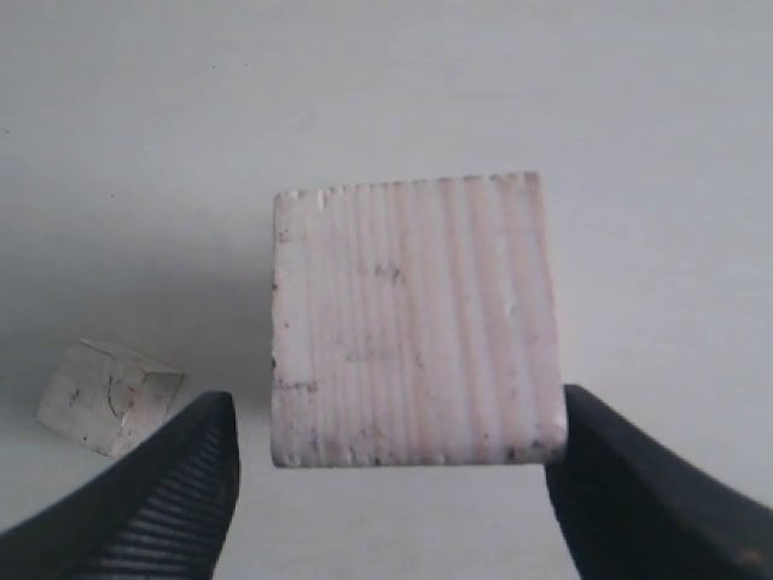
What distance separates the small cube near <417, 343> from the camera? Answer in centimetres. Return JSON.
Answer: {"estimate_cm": 10.1}
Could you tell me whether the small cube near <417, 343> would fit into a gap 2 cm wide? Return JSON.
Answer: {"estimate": false}
